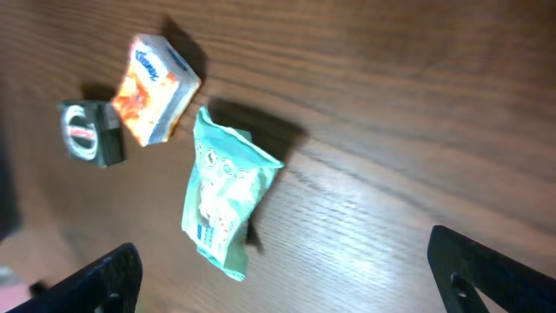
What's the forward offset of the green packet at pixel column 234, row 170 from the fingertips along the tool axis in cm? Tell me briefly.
9.6 centimetres ahead.
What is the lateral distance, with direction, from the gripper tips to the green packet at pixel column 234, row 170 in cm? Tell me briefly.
I'd say 2.8 centimetres to the left.
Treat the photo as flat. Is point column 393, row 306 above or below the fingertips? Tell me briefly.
In the photo, point column 393, row 306 is below the fingertips.
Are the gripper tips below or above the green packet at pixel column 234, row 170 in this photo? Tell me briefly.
The gripper tips appear below the green packet at pixel column 234, row 170 in the photo.
